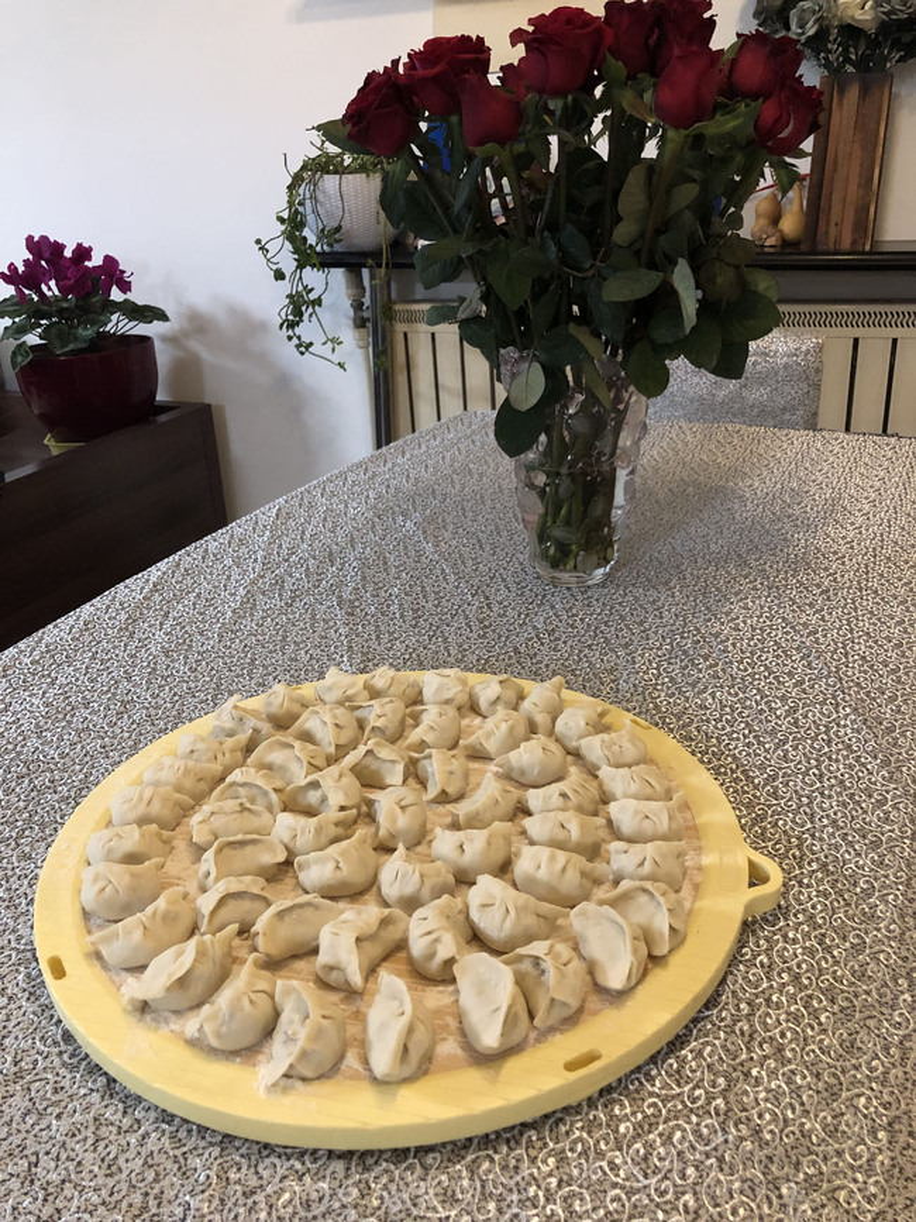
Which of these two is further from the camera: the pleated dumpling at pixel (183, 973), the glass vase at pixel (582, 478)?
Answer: The glass vase
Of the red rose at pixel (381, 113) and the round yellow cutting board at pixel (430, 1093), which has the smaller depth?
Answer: The round yellow cutting board
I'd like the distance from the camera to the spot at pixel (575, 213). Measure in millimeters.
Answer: 1003 mm
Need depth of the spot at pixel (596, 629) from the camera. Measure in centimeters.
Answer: 111.6 cm
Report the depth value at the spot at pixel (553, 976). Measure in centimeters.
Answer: 68.7 cm
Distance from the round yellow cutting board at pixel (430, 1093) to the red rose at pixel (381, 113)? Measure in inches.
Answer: 24.9 in
